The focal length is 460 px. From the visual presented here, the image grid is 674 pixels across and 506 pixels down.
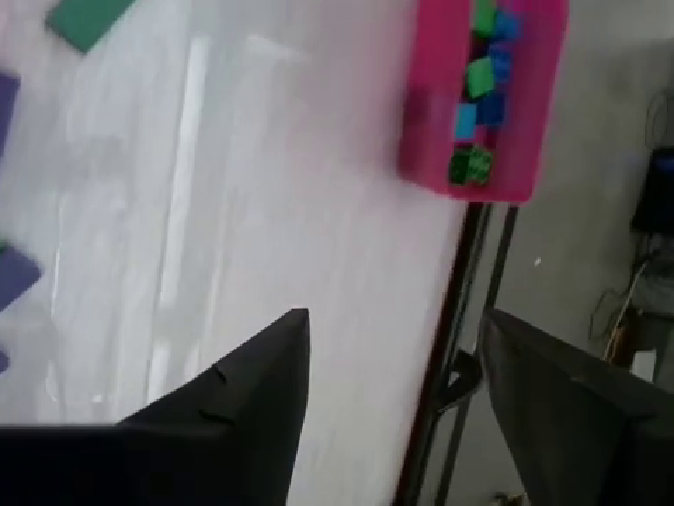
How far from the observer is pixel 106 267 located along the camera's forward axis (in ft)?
1.001

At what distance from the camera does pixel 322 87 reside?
0.359 m

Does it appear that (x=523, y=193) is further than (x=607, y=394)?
Yes

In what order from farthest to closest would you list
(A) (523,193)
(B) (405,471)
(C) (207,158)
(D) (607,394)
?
(B) (405,471) > (A) (523,193) > (C) (207,158) > (D) (607,394)

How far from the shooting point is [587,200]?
2193 millimetres

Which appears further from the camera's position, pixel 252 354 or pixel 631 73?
pixel 631 73

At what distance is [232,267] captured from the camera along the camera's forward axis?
355 mm

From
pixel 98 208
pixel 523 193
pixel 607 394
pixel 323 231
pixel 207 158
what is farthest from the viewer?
pixel 523 193

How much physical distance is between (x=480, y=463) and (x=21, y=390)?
7.607 ft

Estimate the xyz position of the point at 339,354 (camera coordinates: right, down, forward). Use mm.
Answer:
(2, 97, 434)

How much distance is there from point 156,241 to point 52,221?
62 mm

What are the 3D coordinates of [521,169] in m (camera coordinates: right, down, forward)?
(0.181, -0.082, 0.439)

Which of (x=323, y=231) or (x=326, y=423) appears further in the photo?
(x=326, y=423)

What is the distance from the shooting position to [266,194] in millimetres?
355

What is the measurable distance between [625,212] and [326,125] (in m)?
2.608

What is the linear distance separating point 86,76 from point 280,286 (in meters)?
0.199

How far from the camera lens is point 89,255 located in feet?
0.977

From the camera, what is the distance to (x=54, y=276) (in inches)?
11.40

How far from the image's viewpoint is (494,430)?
221.1 centimetres

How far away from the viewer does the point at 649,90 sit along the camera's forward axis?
227.6 cm

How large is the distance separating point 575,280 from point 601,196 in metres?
0.447

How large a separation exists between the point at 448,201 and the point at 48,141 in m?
0.347

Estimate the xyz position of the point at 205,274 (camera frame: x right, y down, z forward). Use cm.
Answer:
(-9.8, 1.6, 34.4)
